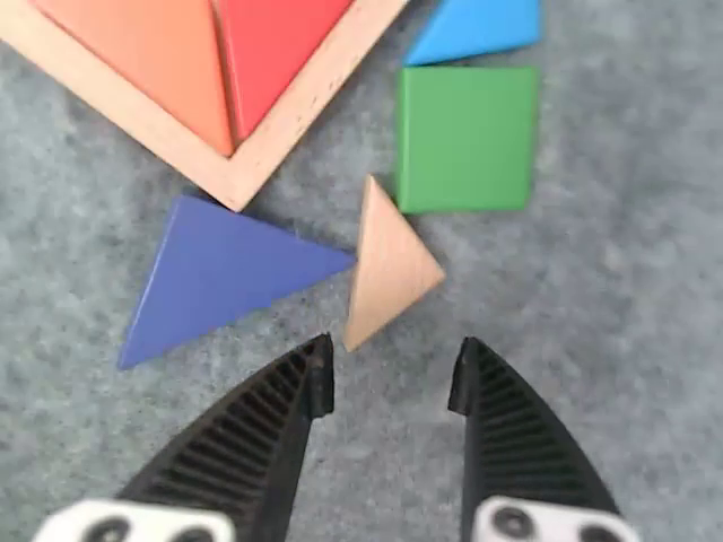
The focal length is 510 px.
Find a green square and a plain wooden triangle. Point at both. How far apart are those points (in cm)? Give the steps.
Green square: at (467, 138), depth ≈ 13.3 cm
Plain wooden triangle: at (384, 264), depth ≈ 14.1 cm
Offset across the image ≈ 3.9 cm
Depth offset = 14.1 − 13.3 = 0.8 cm
Total distance = √(offset across the image² + depth offset²) = √(3.9² + 0.8²) = 4.0 cm
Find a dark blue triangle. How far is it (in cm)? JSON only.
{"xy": [227, 277], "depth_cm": 13.3}
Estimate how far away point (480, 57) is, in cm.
13.6
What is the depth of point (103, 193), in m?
0.129
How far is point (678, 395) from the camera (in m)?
0.181
